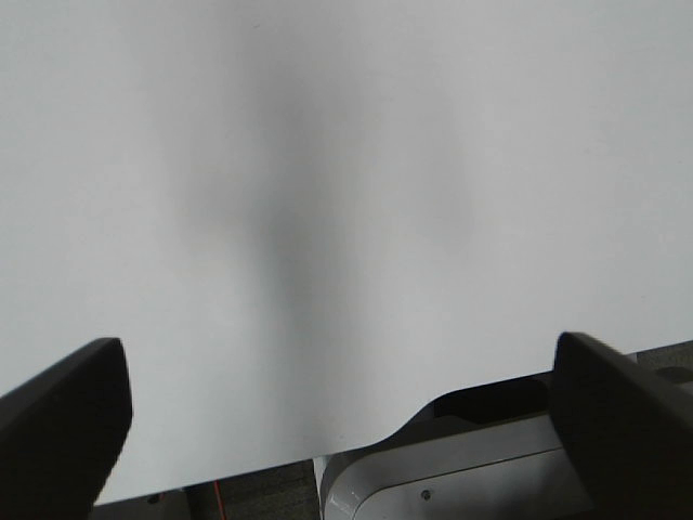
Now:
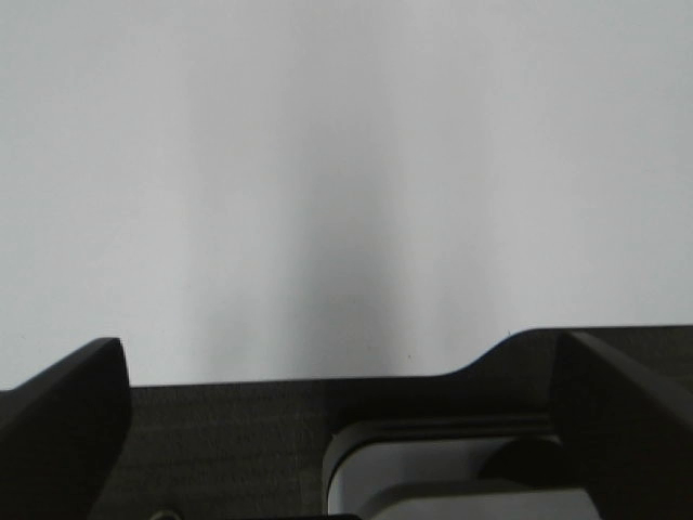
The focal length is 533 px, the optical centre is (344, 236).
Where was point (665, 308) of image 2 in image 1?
hidden
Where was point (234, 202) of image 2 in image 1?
[157, 357]
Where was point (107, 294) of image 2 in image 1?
hidden
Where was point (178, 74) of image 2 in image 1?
[69, 246]
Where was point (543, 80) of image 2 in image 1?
[438, 181]
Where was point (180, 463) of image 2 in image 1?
hidden
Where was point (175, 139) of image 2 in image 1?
[84, 311]
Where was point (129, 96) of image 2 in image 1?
[26, 279]
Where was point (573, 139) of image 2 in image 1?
[471, 233]
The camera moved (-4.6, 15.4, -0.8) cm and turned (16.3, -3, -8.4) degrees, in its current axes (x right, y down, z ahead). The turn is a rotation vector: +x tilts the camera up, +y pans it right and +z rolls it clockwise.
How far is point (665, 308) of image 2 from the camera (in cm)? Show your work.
Same point in image 1: hidden, so can't triangulate
Estimated depth ~ 30.3 cm
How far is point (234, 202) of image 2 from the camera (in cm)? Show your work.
Same point in image 1: (157, 357)
Lens distortion: small
With the camera's turn undone = (157, 357) rotated by (-16.3, 3, 8.4) degrees = (141, 497)
Disparity in y = 497 - 202 = 295 px
Pixels from centre = 497 - 236 = 261 px
Depth = (focal length * move down - pixels from centre * move ahead) / disparity = (533 * 15.4 - 261 * (-0.8)) / 295 = (8208.2 - (-208.8)) / 295 = 8417 / 295 = 28.5 cm
